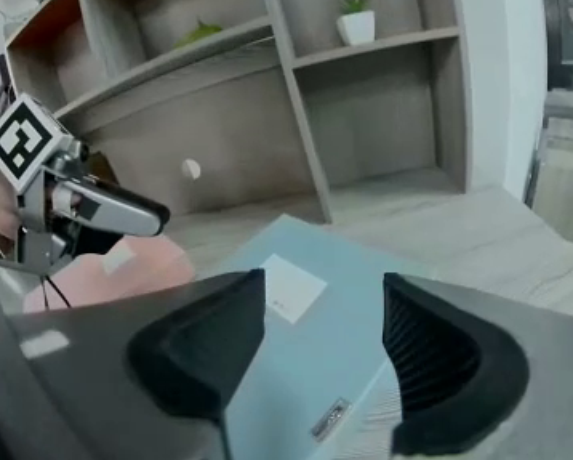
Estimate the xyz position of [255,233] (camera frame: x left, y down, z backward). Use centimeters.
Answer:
(6.0, 0.7, -48.1)

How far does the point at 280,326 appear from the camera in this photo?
0.808ft

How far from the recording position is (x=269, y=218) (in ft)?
1.650

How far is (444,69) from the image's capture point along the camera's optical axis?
27.7 centimetres

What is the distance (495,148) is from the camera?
339 millimetres

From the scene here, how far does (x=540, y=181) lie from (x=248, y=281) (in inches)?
63.97

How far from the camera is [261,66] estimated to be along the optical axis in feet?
1.215

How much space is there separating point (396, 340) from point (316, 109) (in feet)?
1.383

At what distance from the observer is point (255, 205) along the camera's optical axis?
56.4cm

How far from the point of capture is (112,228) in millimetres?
206

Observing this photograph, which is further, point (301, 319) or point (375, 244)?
point (375, 244)

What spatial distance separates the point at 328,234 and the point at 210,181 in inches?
14.01

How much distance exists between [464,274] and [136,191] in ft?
2.409

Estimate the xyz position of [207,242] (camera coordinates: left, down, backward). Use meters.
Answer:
(0.161, 0.029, -0.505)

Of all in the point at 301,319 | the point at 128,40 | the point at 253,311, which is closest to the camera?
the point at 253,311

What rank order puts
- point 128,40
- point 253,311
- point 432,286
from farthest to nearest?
point 128,40 > point 253,311 > point 432,286

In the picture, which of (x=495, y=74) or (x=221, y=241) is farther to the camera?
(x=221, y=241)

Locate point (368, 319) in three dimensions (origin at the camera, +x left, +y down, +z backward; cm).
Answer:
(-7.2, 8.5, -21.9)

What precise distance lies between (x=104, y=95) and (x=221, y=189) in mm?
319

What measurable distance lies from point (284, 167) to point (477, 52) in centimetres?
43.7

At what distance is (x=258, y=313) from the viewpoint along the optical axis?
0.393ft

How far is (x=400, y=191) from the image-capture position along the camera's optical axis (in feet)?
1.400
